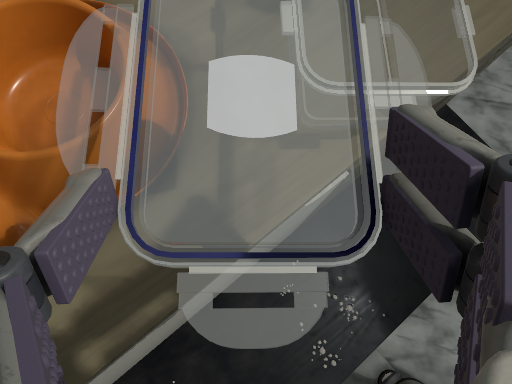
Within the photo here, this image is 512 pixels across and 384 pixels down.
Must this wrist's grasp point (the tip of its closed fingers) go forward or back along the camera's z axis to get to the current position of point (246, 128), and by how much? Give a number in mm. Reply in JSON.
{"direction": "forward", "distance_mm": 21}

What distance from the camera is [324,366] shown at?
24.03 inches

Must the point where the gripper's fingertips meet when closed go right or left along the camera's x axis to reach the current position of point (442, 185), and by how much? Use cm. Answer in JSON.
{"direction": "right", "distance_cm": 5.0}

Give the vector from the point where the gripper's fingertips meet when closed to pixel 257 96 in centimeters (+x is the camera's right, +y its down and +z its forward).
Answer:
(0.2, -3.9, 2.6)

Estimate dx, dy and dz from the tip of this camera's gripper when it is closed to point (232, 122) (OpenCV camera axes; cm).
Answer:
(-0.8, -2.7, 2.1)

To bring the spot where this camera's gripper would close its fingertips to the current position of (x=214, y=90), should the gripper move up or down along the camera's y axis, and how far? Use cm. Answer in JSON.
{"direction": "up", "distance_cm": 4.1}

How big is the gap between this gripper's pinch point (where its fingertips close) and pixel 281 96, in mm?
49

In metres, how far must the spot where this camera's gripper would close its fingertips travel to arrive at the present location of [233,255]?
0.025

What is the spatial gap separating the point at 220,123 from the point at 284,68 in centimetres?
3.8

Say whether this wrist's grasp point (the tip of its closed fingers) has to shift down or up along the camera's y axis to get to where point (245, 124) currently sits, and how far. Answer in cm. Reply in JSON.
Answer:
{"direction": "up", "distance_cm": 2.6}

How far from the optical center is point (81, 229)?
10.8 cm

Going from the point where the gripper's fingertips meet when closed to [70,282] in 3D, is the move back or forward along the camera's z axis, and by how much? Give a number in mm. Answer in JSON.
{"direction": "back", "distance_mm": 29}

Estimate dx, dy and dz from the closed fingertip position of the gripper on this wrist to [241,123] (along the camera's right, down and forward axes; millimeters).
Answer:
(-4, -27, 21)

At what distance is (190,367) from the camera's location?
0.597 metres

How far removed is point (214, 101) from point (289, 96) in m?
0.031

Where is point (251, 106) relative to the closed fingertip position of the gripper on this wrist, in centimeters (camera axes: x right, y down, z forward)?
(0.0, -3.4, 2.4)

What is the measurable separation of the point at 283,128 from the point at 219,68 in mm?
38

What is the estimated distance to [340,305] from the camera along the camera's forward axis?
25.24 inches

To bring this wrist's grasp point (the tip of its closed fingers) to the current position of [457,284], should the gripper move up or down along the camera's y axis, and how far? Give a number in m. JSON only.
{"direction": "down", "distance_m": 0.028}

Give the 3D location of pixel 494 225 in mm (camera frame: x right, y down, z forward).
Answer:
(46, 6, 72)
